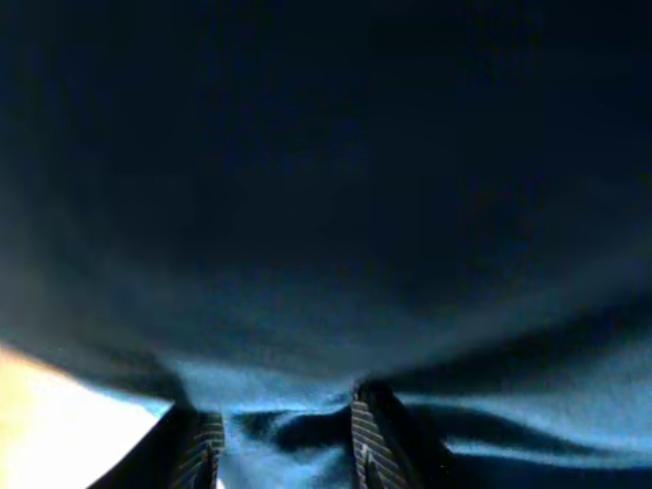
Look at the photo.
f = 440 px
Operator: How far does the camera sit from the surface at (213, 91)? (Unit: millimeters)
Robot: 65
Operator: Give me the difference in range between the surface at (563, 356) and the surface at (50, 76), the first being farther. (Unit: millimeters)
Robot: 48
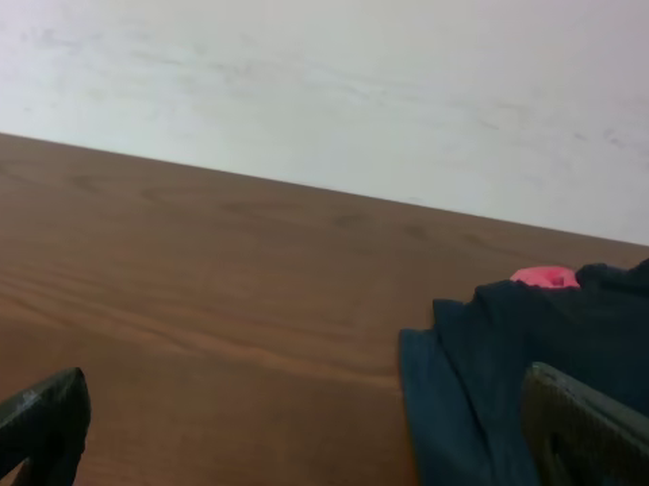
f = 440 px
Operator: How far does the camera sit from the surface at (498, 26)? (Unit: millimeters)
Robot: 501
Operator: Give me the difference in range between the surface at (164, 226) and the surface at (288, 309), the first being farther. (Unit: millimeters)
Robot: 84
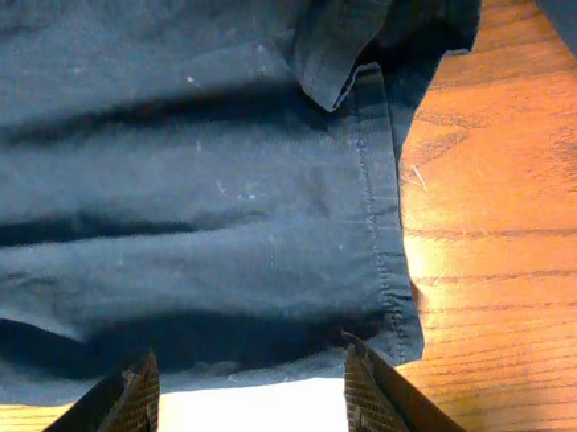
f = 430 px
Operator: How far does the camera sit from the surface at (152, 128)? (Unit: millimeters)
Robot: 193
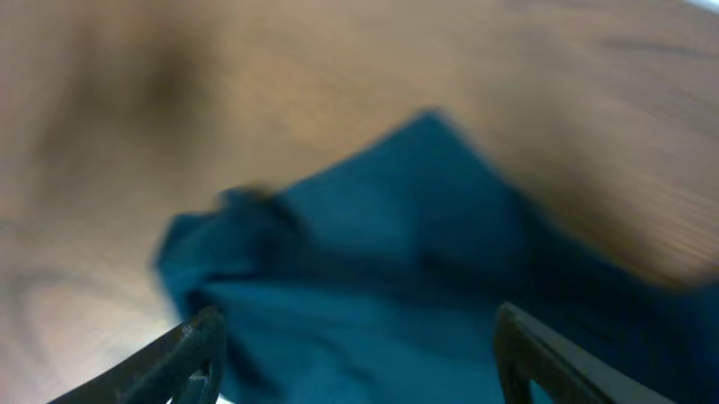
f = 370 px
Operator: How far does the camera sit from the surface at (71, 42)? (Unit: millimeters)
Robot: 363
